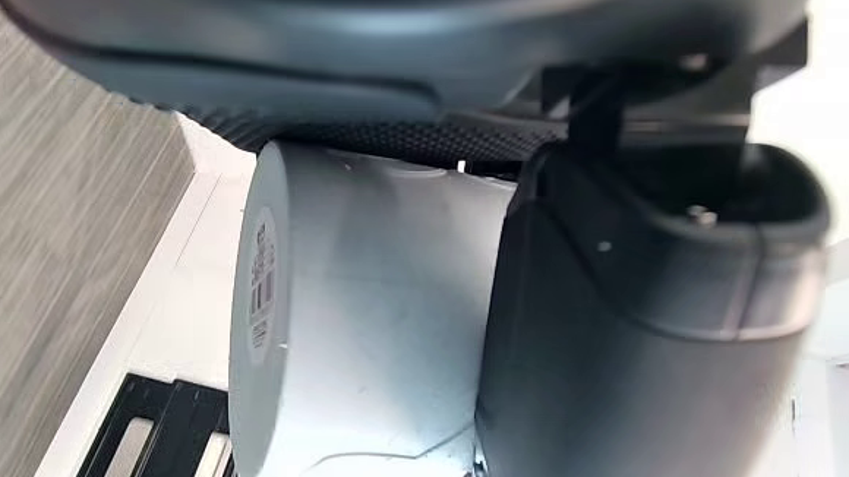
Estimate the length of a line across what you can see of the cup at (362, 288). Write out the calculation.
True size ~ 5.4 cm
Edges: (332, 455), (386, 160)
Size in pixels = sqrt((386 - 332)**2 + (455 - 160)**2) = 300 px
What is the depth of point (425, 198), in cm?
8.0
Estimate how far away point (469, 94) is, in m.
0.052
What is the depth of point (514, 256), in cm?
6.0
